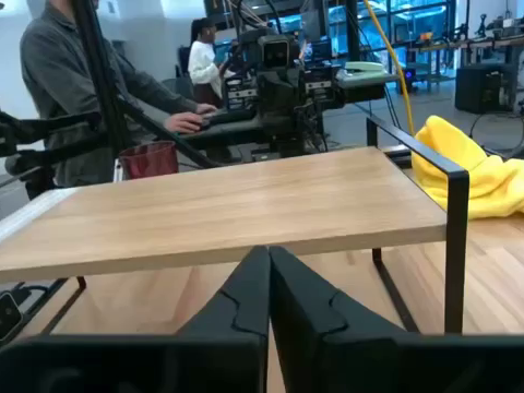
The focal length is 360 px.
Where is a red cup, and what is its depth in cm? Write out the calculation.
Pixel: (147, 159)
Endpoints: (121, 164), (176, 156)
Apparent size = √((176 - 121)² + (164 - 156)²) = 56 px
Actual size ≈ 8.4 cm
Distance from the camera = focal length × actual size / apparent size = 360 × 8.4 / 56 = 54.0 cm
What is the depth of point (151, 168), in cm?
53.7
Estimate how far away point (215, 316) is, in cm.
6.3
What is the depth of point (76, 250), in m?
0.27
